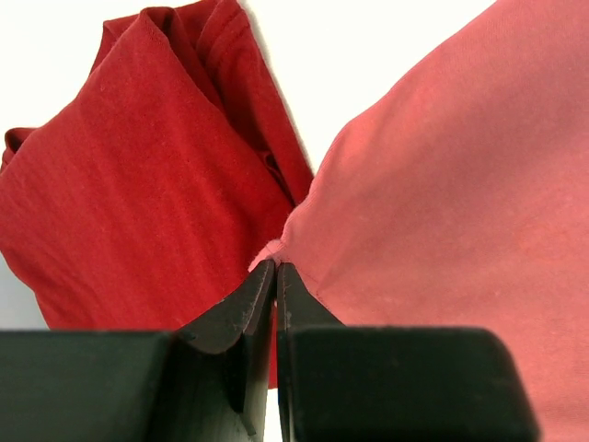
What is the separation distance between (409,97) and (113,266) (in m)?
0.209

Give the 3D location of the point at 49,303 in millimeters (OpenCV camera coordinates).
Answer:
(-197, 62, 290)

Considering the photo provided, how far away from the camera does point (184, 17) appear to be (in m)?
0.185

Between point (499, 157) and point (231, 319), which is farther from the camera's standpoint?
point (499, 157)

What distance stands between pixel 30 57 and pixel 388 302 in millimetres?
297

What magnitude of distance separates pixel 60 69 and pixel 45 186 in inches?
3.26

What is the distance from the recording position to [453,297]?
18.7 cm

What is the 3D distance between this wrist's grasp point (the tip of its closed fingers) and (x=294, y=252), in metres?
0.027

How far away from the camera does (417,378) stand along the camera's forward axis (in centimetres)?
3.1

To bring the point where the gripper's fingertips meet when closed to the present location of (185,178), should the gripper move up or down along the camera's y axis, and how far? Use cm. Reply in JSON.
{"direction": "up", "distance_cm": 4.2}

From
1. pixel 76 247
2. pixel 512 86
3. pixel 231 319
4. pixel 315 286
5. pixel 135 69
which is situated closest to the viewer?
pixel 231 319

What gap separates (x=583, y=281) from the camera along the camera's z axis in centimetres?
16.1

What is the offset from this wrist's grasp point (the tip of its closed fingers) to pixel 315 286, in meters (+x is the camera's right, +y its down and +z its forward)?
(0.019, 0.016, 0.048)

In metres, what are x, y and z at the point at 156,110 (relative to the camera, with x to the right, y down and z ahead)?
(-0.064, -0.055, 0.171)

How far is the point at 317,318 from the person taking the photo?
0.281ft

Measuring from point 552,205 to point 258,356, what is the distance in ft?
0.475

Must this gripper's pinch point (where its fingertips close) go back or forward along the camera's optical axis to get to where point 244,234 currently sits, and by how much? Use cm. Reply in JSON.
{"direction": "forward", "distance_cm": 3.5}

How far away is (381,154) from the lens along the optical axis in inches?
6.75

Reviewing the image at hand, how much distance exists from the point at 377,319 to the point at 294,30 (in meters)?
0.157

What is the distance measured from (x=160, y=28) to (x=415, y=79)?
0.119 meters

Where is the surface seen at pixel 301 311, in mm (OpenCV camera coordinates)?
(3, 21, 90)

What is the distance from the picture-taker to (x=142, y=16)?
16.1cm

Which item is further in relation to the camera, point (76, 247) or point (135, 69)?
point (76, 247)

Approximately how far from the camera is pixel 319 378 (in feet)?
0.102

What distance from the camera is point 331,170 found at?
17.6 cm

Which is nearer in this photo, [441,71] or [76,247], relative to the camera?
[441,71]

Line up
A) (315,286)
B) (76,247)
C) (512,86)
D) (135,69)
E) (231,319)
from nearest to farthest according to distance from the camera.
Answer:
(231,319) → (512,86) → (135,69) → (315,286) → (76,247)
